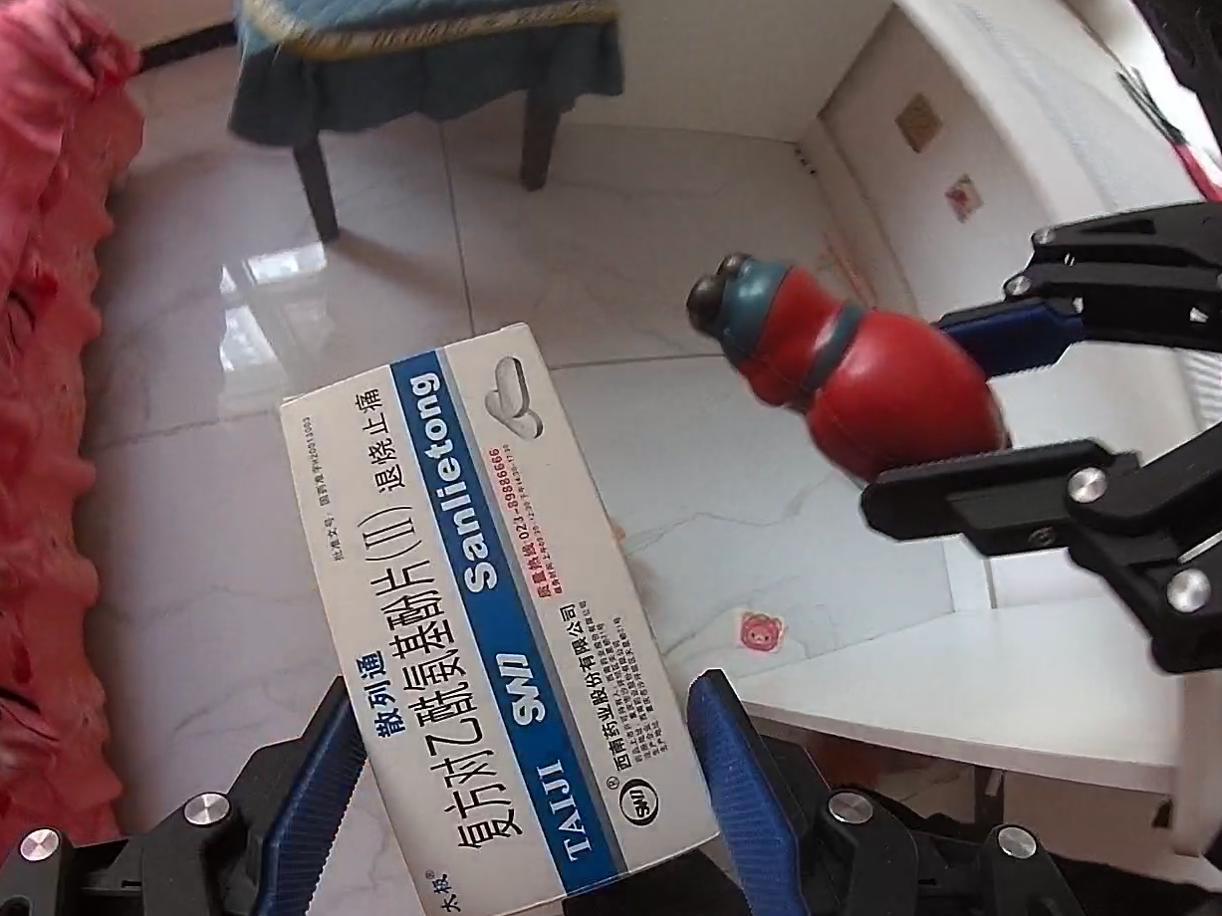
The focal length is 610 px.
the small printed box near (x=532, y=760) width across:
5 centimetres.
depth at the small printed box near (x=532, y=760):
10 centimetres.
